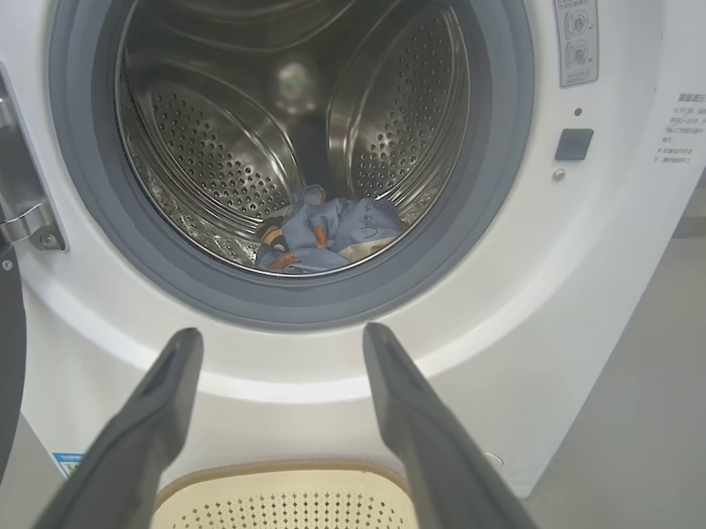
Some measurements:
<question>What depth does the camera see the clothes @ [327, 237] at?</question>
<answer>Its depth is about 50.7 cm.</answer>
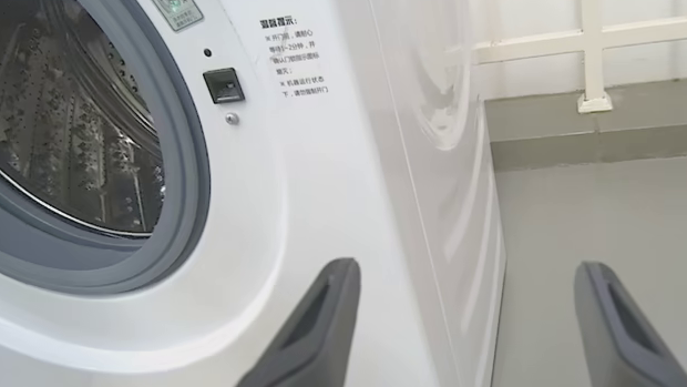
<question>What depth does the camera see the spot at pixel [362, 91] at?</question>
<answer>Its depth is about 32.6 cm.</answer>
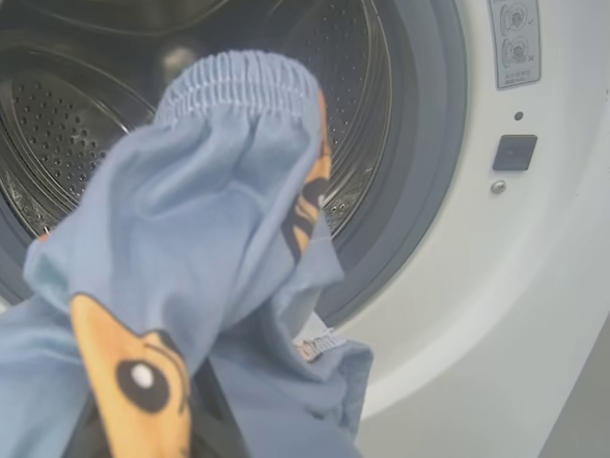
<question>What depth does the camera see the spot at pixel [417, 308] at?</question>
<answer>Its depth is about 39.6 cm.</answer>
